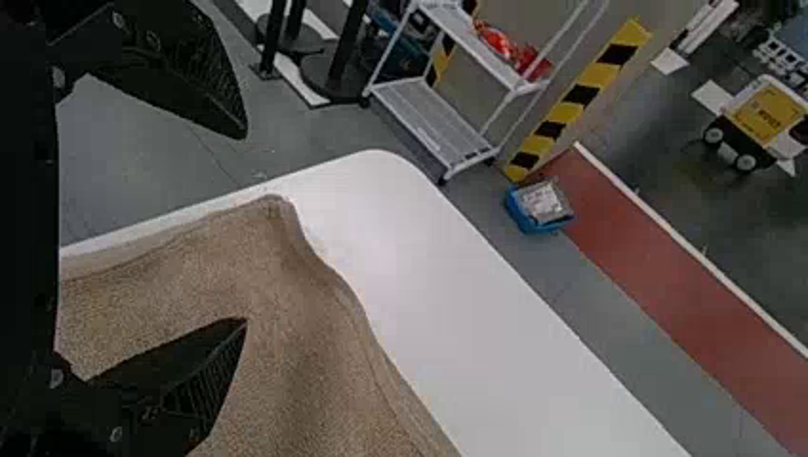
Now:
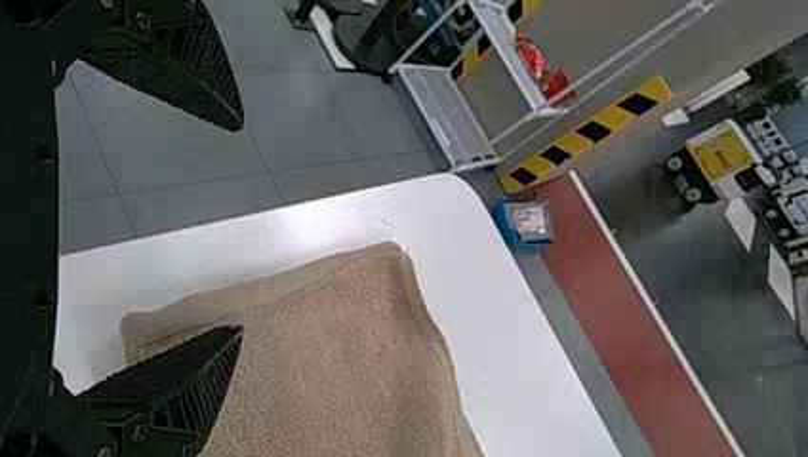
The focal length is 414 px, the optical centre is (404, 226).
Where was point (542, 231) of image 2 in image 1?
[558, 209]
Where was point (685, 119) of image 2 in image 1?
[682, 62]
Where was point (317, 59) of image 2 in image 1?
[290, 104]
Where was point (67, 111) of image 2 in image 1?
[59, 212]
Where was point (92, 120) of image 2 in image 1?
[84, 215]
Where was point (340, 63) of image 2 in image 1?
[313, 101]
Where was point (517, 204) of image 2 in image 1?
[525, 189]
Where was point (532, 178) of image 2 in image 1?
[534, 159]
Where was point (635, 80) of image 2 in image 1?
[607, 32]
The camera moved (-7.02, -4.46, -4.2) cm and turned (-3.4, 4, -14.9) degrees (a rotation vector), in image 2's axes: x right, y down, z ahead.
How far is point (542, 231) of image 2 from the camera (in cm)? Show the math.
Same point in image 1: (558, 209)
Lens distortion: small
Without the rotation = (558, 209) rotated by (3.4, -4, 14.9) degrees = (529, 221)
Parallax in x = 529 - 542 = -13 px
Pixels from centre = 529 - 404 = 125 px
Depth = (focal length · move right - pixels from centre · move ahead) / parallax = (414 · (-7.02) - 125 · (-4.2)) / (-13) = (-2906.28 - (-525)) / (-13) = -2381.28 / (-13) = 183.2 cm
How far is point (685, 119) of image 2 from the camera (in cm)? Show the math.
Same point in image 1: (682, 62)
Lens distortion: small
Without the rotation = (682, 62) rotated by (3.4, -4, 14.9) degrees = (681, 114)
Parallax in y = 114 - 119 = -5 px, too small to triangulate
Depth by eye ≈ 652.7 cm
